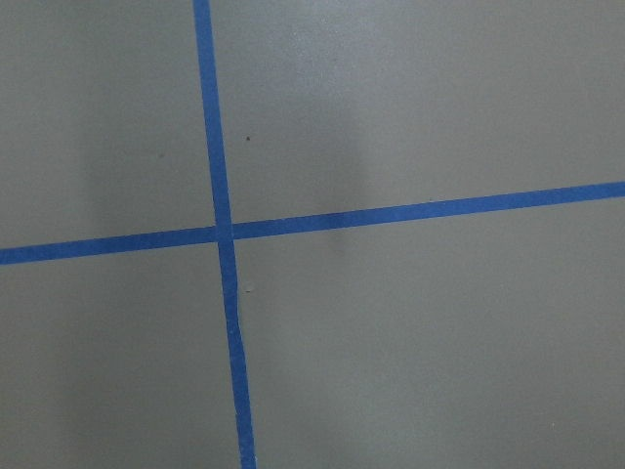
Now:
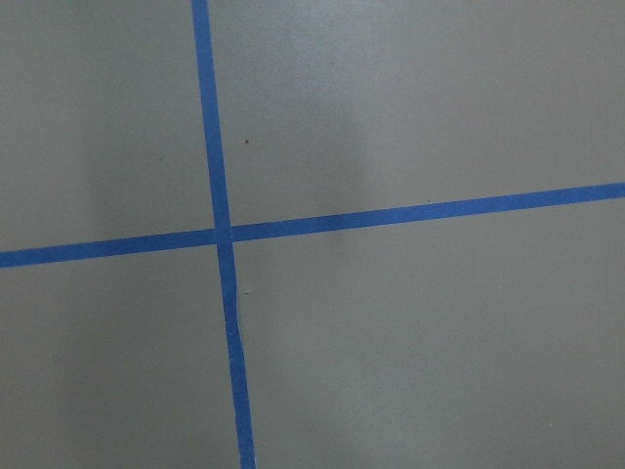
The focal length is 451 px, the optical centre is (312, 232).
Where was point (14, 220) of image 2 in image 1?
[12, 217]
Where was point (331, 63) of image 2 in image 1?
[333, 59]
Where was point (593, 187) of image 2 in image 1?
[595, 185]
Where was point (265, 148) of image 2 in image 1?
[266, 145]
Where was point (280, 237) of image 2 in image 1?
[281, 235]
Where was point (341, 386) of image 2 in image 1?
[342, 385]
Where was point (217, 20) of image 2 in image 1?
[218, 15]
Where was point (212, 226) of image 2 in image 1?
[213, 223]
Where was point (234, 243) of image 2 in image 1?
[235, 241]
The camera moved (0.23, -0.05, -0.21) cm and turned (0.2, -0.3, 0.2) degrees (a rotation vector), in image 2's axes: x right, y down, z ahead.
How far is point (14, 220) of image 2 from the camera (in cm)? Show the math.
In image 1: (12, 217)
Lens distortion: small
Without the rotation = (12, 217) rotated by (-0.2, 0.3, -0.2) degrees = (15, 220)
Parallax in x = 15 - 14 = 1 px, too small to triangulate
Depth by eye ≈ 28.1 cm
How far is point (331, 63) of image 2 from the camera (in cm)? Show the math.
In image 1: (333, 59)
Lens distortion: small
Without the rotation = (333, 59) rotated by (-0.2, 0.3, -0.2) degrees = (335, 61)
Parallax in x = 335 - 331 = 4 px, too small to triangulate
Depth by eye ≈ 28.9 cm
